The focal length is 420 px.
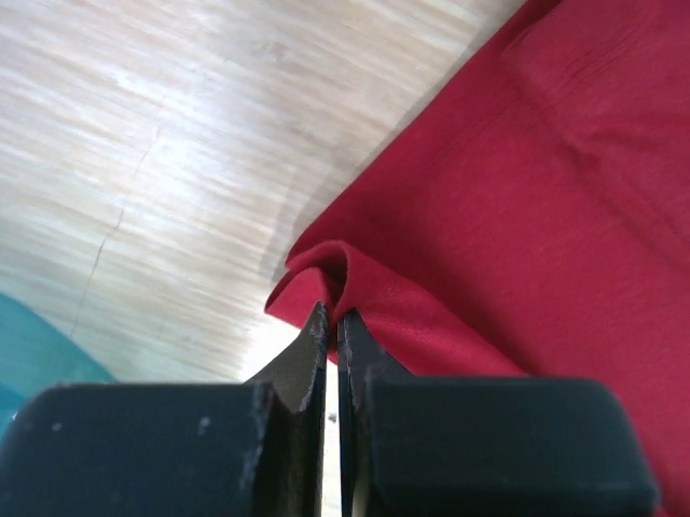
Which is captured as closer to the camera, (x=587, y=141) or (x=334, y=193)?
(x=587, y=141)

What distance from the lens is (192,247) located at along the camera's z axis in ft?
0.691

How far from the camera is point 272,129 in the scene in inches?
6.99

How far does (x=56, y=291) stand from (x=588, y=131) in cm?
27.0

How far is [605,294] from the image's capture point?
7.81 inches

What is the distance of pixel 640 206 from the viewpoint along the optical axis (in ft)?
0.567

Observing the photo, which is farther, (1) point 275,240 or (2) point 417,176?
(1) point 275,240

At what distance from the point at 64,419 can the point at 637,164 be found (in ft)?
0.643

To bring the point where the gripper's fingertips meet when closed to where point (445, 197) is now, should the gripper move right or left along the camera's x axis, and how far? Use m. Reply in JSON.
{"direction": "right", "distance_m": 0.047}

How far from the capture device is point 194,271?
0.714 feet

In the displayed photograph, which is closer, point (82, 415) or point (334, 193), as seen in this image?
point (82, 415)

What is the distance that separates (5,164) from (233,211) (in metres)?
0.108

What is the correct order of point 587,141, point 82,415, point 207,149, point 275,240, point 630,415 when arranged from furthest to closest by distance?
point 630,415 > point 275,240 > point 207,149 > point 587,141 > point 82,415

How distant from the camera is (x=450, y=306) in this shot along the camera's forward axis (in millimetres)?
205

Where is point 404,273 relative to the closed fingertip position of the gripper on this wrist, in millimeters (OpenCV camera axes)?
(31, -13, 49)

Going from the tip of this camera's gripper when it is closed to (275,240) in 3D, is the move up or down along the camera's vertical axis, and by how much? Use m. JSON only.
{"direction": "up", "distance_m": 0.028}

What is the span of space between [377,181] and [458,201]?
0.036 m

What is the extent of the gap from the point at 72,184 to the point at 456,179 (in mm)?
177

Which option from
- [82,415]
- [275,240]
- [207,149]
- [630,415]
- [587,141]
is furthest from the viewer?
[630,415]

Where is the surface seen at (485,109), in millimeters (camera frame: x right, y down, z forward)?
(55, -59, 165)

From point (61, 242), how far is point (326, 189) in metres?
0.141

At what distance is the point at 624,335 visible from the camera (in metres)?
0.209

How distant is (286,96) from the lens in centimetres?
17.0

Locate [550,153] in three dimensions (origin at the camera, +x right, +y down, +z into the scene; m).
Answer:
(0.083, -0.043, 0.170)

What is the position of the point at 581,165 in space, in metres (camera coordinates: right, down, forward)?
(0.095, -0.038, 0.169)

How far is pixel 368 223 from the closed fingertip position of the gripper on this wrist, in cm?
5.6

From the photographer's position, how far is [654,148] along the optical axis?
0.162 m
